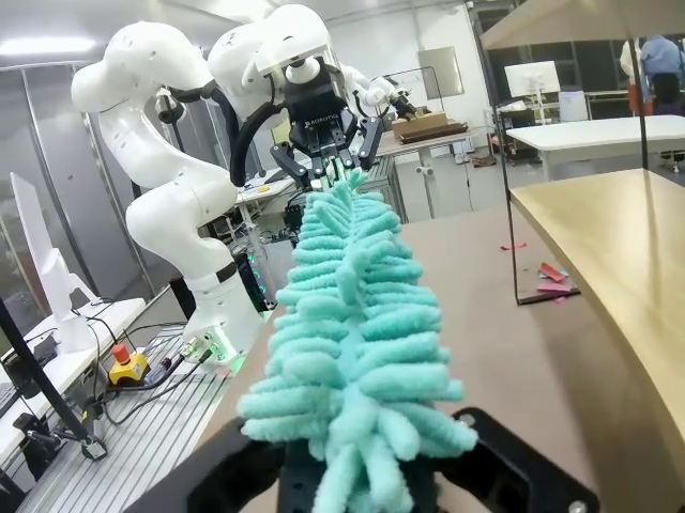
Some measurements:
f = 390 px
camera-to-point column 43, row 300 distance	2.220 m
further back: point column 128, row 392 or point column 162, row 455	point column 128, row 392
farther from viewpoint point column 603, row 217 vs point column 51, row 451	point column 51, row 451
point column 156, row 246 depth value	0.658 m
